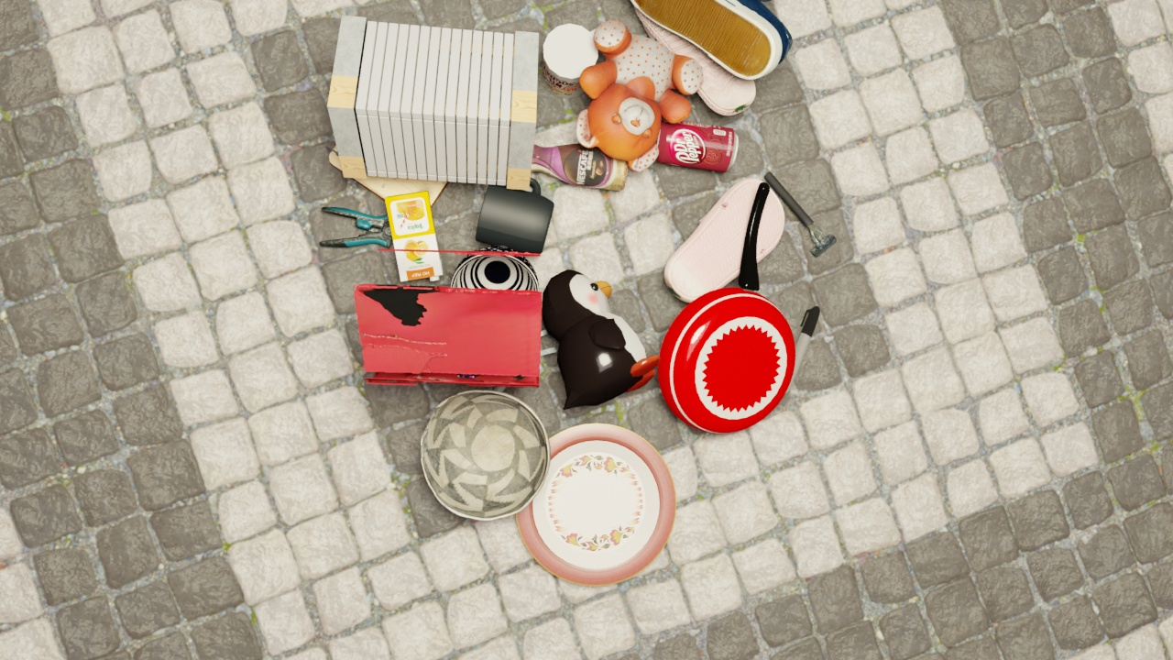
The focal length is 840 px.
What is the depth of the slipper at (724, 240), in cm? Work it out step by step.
Edge pixels: (775, 193), (678, 297)
Real size parallel to the image plane: about 20.5 cm
Size in pixels = sqrt((775 - 678)^2 + (297 - 193)^2) = 142 px
Distance from the camera = focal length * real size / size in pixels = 840 * 20.5 / 142 = 121.3 cm
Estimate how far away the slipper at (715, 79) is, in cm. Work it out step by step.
Edge pixels: (637, 16), (756, 91)
Real size parallel to the image plane: about 20.1 cm
Size in pixels = sqrt((756 - 637)^2 + (91 - 16)^2) = 141 px
Distance from the camera = focal length * real size / size in pixels = 840 * 20.1 / 141 = 119.7 cm
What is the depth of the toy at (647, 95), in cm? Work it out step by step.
Edge pixels: (657, 41), (604, 154)
Real size parallel to the image plane: about 16.8 cm
Size in pixels = sqrt((657 - 604)^2 + (154 - 41)^2) = 125 px
Distance from the camera = focal length * real size / size in pixels = 840 * 16.8 / 125 = 112.9 cm
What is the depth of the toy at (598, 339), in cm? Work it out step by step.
Edge pixels: (570, 270), (604, 403)
Real size parallel to the image plane: about 18.8 cm
Size in pixels = sqrt((604 - 570)^2 + (403 - 270)^2) = 137 px
Distance from the camera = focal length * real size / size in pixels = 840 * 18.8 / 137 = 115.3 cm
